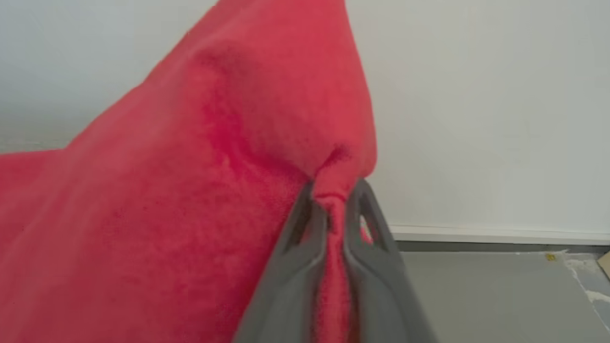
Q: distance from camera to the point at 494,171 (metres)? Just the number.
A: 0.549
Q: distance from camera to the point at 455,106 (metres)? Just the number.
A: 0.468
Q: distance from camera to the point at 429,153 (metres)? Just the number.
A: 0.514
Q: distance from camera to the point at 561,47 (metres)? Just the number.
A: 0.428
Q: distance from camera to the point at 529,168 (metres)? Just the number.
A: 0.553
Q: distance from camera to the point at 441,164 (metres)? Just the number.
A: 0.529
